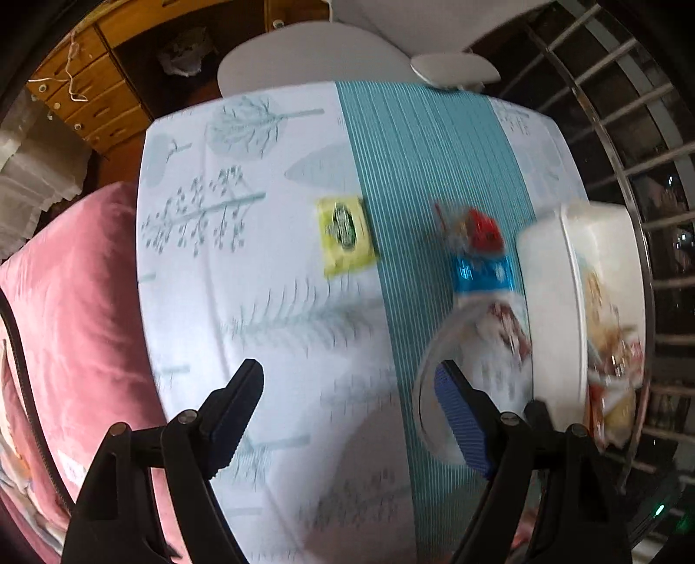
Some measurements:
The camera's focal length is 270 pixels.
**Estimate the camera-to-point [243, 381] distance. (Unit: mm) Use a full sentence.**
Point [243, 381] sits 95 millimeters from the camera.

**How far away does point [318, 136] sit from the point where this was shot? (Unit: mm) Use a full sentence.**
Point [318, 136] is at a depth of 238 millimeters.

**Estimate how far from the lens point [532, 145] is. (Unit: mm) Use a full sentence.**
From the viewpoint of this photo, point [532, 145] is 291 millimeters away.

